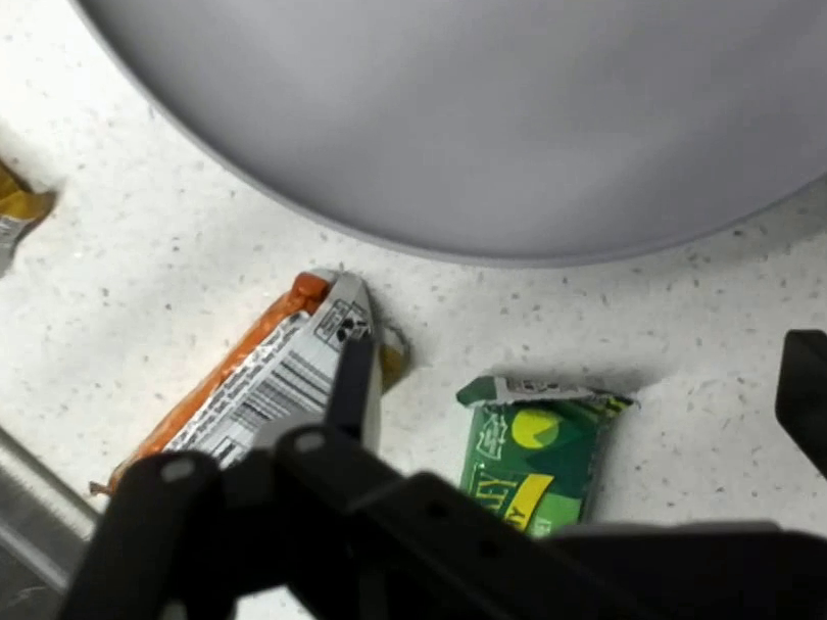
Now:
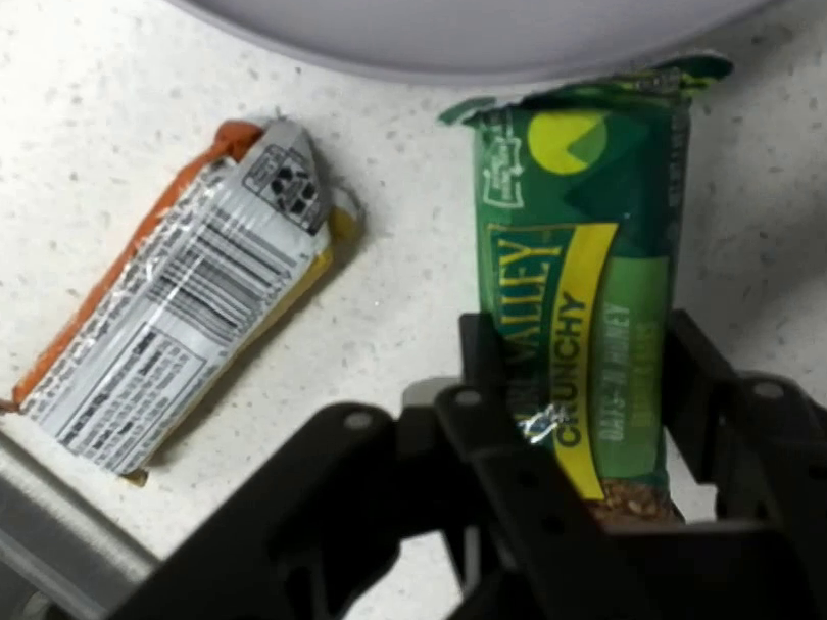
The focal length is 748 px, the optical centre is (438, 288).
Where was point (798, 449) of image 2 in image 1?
on the gripper
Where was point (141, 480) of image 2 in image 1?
hidden
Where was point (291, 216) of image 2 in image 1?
hidden
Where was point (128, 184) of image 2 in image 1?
[213, 315]
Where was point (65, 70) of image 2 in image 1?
[169, 226]
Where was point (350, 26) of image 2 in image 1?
[407, 211]
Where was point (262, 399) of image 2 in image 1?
hidden
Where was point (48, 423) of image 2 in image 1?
hidden
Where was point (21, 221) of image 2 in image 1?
[121, 338]
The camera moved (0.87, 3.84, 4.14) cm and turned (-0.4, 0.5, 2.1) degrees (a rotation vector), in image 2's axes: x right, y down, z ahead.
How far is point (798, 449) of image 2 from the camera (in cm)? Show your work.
In image 1: it moves with the camera, so can't triangulate
Estimated depth ≈ 10.6 cm
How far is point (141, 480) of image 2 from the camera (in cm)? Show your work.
In image 1: hidden, so can't triangulate
Estimated depth ≈ 22.5 cm
